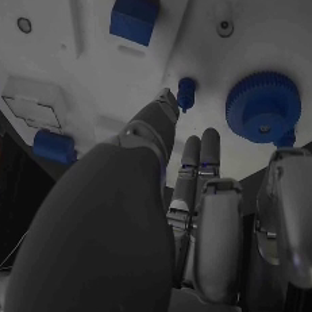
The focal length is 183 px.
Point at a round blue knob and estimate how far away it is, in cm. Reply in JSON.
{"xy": [261, 105], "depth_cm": 11.1}
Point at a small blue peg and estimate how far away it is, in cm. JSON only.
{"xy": [185, 93], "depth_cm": 12.9}
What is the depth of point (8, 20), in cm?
9.2
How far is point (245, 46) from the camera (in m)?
0.10
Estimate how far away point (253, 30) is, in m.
0.08
